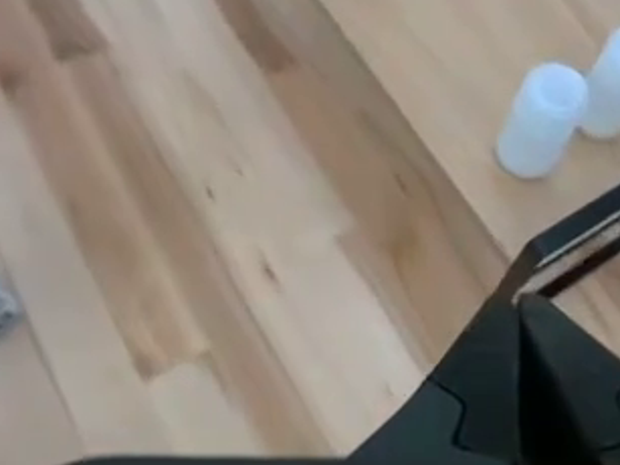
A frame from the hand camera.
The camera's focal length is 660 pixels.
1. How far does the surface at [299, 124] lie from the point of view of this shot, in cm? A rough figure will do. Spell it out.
fifty-three centimetres
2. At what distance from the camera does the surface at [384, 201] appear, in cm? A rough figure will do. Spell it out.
fifty centimetres
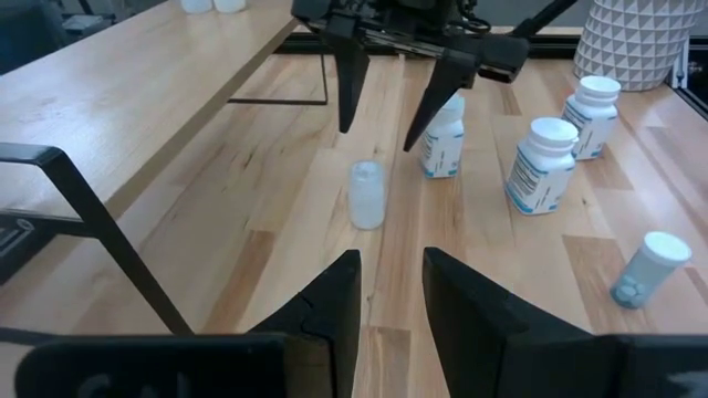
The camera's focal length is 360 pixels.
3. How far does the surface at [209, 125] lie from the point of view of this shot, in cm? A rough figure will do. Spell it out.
fifty-two centimetres
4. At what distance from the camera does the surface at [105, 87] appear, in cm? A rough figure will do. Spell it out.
twenty-six centimetres
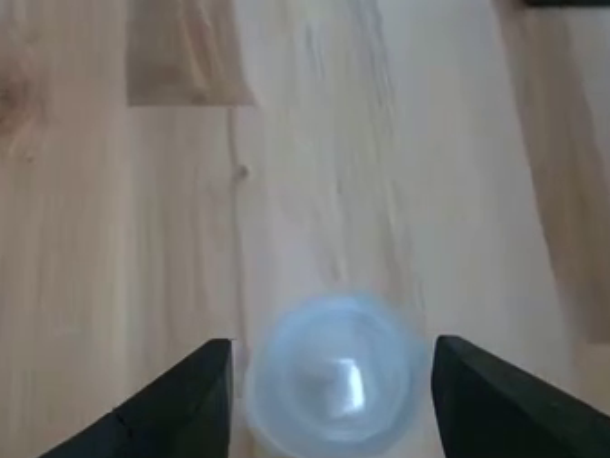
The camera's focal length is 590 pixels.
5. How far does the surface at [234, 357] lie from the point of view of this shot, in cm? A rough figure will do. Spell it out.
sixteen centimetres
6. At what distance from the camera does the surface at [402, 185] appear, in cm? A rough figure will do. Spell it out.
nineteen centimetres
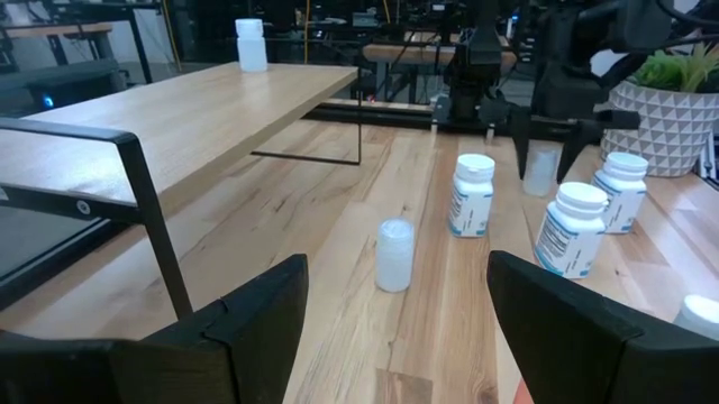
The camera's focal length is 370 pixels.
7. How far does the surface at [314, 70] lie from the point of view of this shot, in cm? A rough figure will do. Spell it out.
forty-nine centimetres
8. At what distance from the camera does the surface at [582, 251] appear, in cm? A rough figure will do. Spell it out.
thirty-three centimetres
